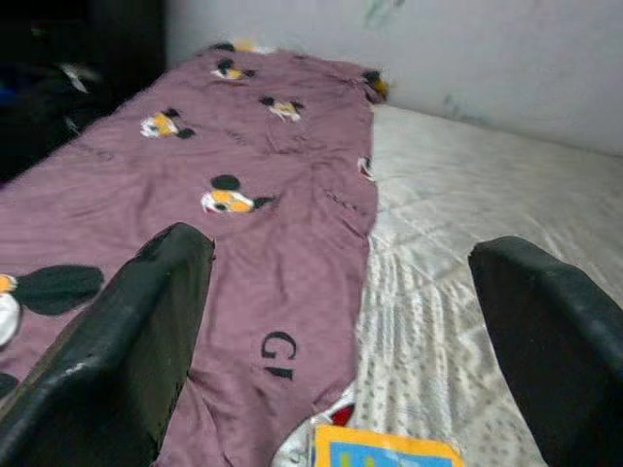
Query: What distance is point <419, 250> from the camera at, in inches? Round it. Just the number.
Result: 28
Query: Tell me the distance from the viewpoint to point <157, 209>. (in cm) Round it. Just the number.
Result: 67
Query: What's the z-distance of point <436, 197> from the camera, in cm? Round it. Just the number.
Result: 90
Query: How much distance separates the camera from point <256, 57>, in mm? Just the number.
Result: 1259
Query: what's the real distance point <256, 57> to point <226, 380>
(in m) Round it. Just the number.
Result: 1.13
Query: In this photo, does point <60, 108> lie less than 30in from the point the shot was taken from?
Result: No
